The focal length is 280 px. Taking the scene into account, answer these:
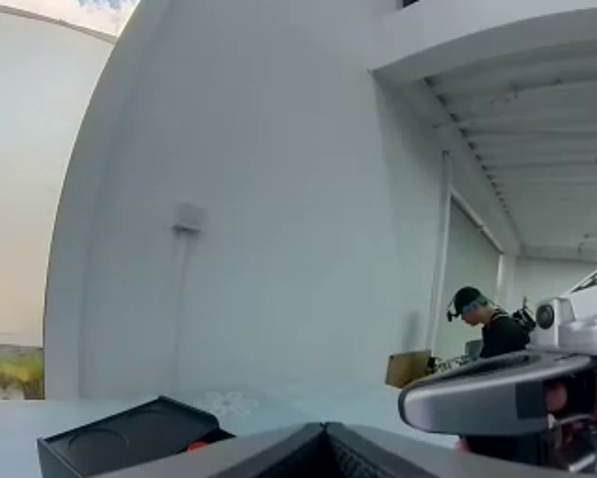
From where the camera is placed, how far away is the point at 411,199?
1.853 metres

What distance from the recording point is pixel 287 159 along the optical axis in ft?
3.763

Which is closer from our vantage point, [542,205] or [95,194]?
[95,194]

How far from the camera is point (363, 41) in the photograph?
5.155 ft

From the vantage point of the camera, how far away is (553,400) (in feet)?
0.324

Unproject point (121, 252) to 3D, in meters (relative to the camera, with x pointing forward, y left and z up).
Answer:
(0.734, 0.501, -0.023)

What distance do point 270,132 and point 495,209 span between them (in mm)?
3535

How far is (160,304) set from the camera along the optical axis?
0.793 m

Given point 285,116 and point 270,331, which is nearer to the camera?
point 270,331

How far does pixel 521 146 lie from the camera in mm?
2182

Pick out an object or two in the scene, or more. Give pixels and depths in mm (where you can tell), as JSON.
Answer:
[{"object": "box", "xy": [127, 441], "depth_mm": 303}, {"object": "person", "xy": [473, 309]}]

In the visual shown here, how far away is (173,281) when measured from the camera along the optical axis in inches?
32.50

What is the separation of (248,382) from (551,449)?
1009 mm

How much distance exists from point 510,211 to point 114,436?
4751mm

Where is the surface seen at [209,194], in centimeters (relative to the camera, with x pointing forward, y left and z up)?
(92.1, 29.4, 15.2)

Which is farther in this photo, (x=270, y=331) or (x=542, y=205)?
(x=542, y=205)

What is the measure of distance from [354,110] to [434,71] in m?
0.579

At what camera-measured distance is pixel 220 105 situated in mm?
961
